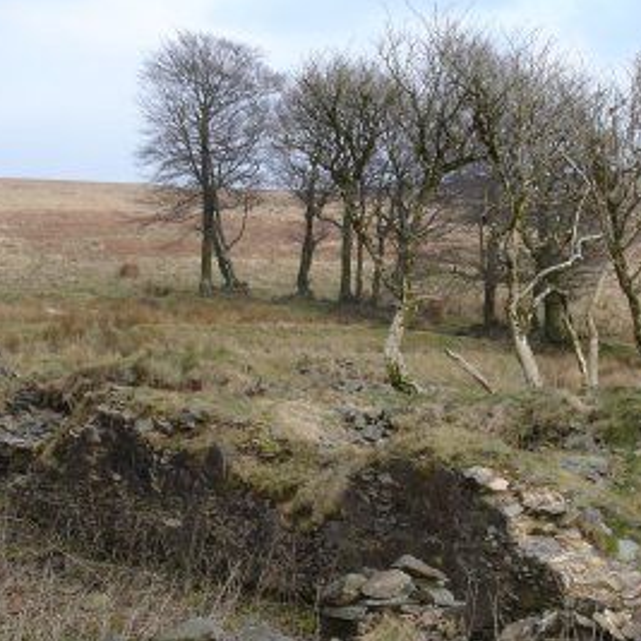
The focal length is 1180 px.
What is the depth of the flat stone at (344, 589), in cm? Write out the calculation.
Edge pixels: (320, 604), (367, 575)
Actual span ~ 39.9 cm
Span in pixels = sqrt((367 - 320)**2 + (604 - 575)**2) = 55 px
Distance from the camera = focal length * actual span / span in pixels = 1180 * 39.9 / 55 = 856.0 cm
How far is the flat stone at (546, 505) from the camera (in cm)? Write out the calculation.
Edge pixels: (520, 499), (568, 506)
Actual span ~ 36.5 cm
Span in pixels = sqrt((568 - 520)**2 + (506 - 499)**2) = 49 px
Distance from the camera = focal length * actual span / span in pixels = 1180 * 36.5 / 49 = 879.0 cm
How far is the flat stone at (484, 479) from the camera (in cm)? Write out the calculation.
Edge pixels: (465, 469), (509, 491)
Actual span ~ 37.2 cm
Span in pixels = sqrt((509 - 465)**2 + (491 - 469)**2) = 49 px
Distance from the camera = focal length * actual span / span in pixels = 1180 * 37.2 / 49 = 895.8 cm
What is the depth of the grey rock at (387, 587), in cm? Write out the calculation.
Edge pixels: (360, 588), (413, 583)
Actual span ~ 37.6 cm
Span in pixels = sqrt((413 - 360)**2 + (588 - 583)**2) = 53 px
Distance from the camera = focal length * actual span / span in pixels = 1180 * 37.6 / 53 = 837.1 cm
